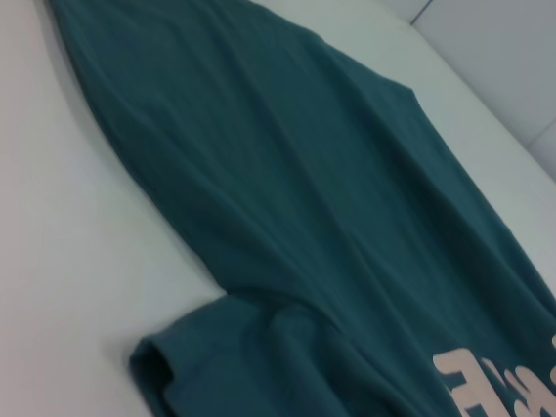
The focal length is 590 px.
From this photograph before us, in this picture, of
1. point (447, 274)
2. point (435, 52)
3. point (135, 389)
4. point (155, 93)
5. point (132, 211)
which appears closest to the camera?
point (135, 389)

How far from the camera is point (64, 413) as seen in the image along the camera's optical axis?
0.19 meters

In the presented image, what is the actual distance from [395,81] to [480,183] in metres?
0.18

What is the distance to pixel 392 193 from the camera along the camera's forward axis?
506 millimetres

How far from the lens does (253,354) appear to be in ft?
0.86

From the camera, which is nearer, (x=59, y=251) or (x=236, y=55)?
(x=59, y=251)

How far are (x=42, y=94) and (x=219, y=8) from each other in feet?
1.00

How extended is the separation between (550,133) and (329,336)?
903mm

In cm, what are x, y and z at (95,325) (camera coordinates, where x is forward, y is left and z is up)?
(22.5, 6.9, -4.4)

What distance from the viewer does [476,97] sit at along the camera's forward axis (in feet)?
3.73

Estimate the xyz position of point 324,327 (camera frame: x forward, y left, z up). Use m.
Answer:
(0.299, -0.023, -0.060)

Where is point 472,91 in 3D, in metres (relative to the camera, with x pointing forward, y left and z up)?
(1.155, -0.371, 0.225)

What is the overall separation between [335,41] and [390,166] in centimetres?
29.2

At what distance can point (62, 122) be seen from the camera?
11.83 inches

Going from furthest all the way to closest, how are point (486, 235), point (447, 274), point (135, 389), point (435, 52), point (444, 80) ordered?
point (435, 52)
point (444, 80)
point (486, 235)
point (447, 274)
point (135, 389)

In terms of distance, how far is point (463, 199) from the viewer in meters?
0.62

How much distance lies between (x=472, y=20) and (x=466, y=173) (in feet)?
2.08

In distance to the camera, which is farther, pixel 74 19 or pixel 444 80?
pixel 444 80

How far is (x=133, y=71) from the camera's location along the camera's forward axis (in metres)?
0.38

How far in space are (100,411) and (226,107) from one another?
0.27m

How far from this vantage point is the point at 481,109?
42.04 inches

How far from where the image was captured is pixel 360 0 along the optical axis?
1.12 metres

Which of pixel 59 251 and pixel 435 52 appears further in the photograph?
pixel 435 52
